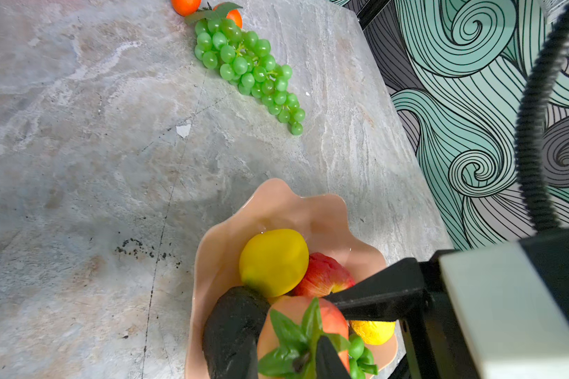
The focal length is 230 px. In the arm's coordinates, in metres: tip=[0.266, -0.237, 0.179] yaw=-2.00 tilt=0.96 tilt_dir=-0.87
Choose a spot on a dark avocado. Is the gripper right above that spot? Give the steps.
Dark avocado: at (236, 321)
Going straight down, the gripper lands at: (212, 330)
Error right in the picture: about 0.013 m
Error up in the picture: about 0.006 m
Picture right, in the arm's axes = (cos(yaw), sin(yaw)) = (cos(-2.00), sin(-2.00)) = (-0.416, -0.909)
Picture up, in the arm's axes = (-sin(yaw), cos(yaw)) = (0.909, -0.416)
Move = error right * picture right + error up * picture up = 0.013 * (-0.416, -0.909) + 0.006 * (0.909, -0.416) = (0.000, -0.014) m
New position = tip + move = (0.266, -0.237) + (0.000, -0.014) = (0.266, -0.251) m
Distance to move = sqrt(0.000^2 + (-0.014)^2) = 0.014 m
Lined up (within 0.02 m)? 0.014 < 0.02, so yes
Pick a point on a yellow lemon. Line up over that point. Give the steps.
Yellow lemon: at (275, 254)
Going straight down, the gripper lands at: (212, 330)
Error right in the picture: about 0.053 m
Error up in the picture: about 0.057 m
Picture right, in the arm's axes = (cos(yaw), sin(yaw)) = (cos(-2.00), sin(-2.00)) = (-0.416, -0.909)
Picture up, in the arm's axes = (-sin(yaw), cos(yaw)) = (0.909, -0.416)
Move = error right * picture right + error up * picture up = 0.053 * (-0.416, -0.909) + 0.057 * (0.909, -0.416) = (0.030, -0.072) m
New position = tip + move = (0.266, -0.237) + (0.030, -0.072) = (0.296, -0.309) m
Distance to move = sqrt(0.030^2 + (-0.072)^2) = 0.078 m
Lined up to begin with (within 0.02 m)? 0.078 >= 0.02, so no
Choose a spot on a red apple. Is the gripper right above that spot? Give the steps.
Red apple: at (326, 278)
Going straight down, the gripper lands at: (212, 330)
Error right in the picture: about 0.116 m
Error up in the picture: about 0.040 m
Picture right, in the arm's axes = (cos(yaw), sin(yaw)) = (cos(-2.00), sin(-2.00)) = (-0.416, -0.909)
Picture up, in the arm's axes = (-sin(yaw), cos(yaw)) = (0.909, -0.416)
Move = error right * picture right + error up * picture up = 0.116 * (-0.416, -0.909) + 0.040 * (0.909, -0.416) = (-0.012, -0.122) m
New position = tip + move = (0.266, -0.237) + (-0.012, -0.122) = (0.254, -0.359) m
Distance to move = sqrt((-0.012)^2 + (-0.122)^2) = 0.123 m
Lined up (within 0.02 m)? 0.123 >= 0.02, so no
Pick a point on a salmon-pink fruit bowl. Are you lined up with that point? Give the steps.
Salmon-pink fruit bowl: at (275, 209)
Going straight down, the gripper lands at: (212, 330)
Error right in the picture: about 0.069 m
Error up in the picture: about 0.113 m
Picture right, in the arm's axes = (cos(yaw), sin(yaw)) = (cos(-2.00), sin(-2.00)) = (-0.416, -0.909)
Picture up, in the arm's axes = (-sin(yaw), cos(yaw)) = (0.909, -0.416)
Move = error right * picture right + error up * picture up = 0.069 * (-0.416, -0.909) + 0.113 * (0.909, -0.416) = (0.074, -0.110) m
New position = tip + move = (0.266, -0.237) + (0.074, -0.110) = (0.340, -0.347) m
Distance to move = sqrt(0.074^2 + (-0.110)^2) = 0.133 m
Lined up (within 0.02 m)? 0.133 >= 0.02, so no
